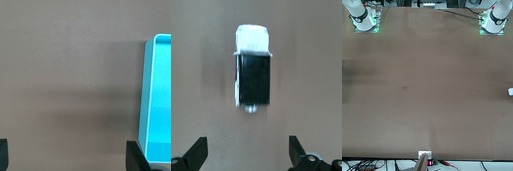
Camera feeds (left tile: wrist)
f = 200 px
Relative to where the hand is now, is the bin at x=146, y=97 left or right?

right

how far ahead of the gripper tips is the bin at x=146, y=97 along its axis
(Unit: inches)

14.3 inches

